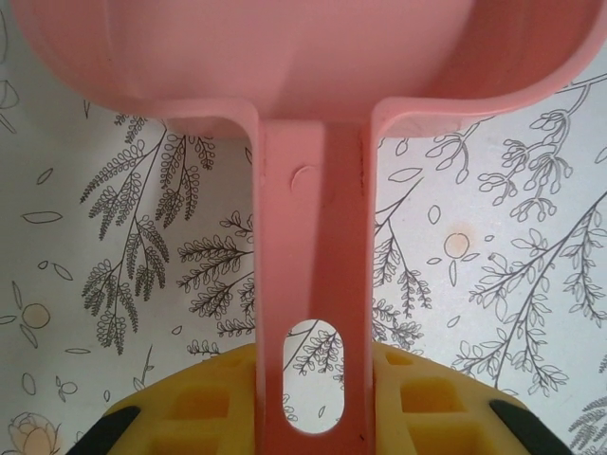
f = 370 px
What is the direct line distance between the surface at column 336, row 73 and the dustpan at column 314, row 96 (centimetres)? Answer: 0.9 centimetres
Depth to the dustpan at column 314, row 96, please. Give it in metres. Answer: 0.113 metres
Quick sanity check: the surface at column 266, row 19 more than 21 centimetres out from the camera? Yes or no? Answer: No
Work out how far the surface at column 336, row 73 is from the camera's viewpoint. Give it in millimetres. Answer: 112 millimetres
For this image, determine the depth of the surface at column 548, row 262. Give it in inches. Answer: 5.1 inches
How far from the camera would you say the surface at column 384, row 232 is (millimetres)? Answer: 127 millimetres
